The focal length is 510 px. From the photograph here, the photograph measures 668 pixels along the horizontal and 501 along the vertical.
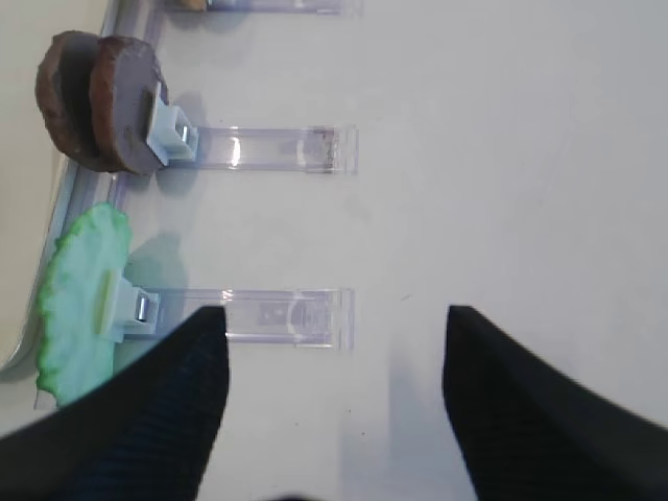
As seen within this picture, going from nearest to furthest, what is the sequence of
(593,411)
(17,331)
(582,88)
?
(593,411) < (17,331) < (582,88)

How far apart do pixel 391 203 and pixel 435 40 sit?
0.150 m

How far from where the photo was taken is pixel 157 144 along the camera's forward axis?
1.141 ft

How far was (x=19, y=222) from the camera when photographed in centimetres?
36.3

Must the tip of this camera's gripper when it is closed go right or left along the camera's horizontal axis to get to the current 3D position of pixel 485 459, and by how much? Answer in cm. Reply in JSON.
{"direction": "right", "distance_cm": 2.8}

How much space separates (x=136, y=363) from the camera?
0.297 ft

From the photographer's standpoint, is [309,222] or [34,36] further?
[34,36]

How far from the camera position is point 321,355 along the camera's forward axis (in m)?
0.327

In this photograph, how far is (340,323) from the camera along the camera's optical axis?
0.334 meters

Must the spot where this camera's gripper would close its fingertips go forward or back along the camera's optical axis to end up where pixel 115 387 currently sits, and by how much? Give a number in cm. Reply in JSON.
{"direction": "back", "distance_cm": 4.1}

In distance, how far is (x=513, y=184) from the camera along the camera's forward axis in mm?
366

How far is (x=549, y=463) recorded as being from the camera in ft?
0.225

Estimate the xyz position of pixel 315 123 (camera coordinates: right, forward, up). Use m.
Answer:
(-0.016, 0.388, 0.085)

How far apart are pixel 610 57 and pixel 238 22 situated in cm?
29.9

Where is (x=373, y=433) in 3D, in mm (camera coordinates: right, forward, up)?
(22, 310, -121)

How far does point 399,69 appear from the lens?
40.4 cm

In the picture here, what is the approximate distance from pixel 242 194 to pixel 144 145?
0.073 metres

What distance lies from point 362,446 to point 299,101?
25.0 centimetres

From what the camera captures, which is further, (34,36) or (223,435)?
(34,36)

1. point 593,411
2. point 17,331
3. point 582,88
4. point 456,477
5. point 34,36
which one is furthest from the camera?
point 34,36

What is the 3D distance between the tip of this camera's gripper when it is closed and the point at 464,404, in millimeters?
33

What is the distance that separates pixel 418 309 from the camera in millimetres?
336

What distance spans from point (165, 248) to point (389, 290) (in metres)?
0.158

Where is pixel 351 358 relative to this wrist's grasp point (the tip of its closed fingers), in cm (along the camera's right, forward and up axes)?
(1.0, 20.3, -5.4)

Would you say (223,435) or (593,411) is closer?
(593,411)

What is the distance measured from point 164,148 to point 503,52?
0.891 ft

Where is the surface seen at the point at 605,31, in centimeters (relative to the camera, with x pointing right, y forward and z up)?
(21.6, 41.2, 16.3)
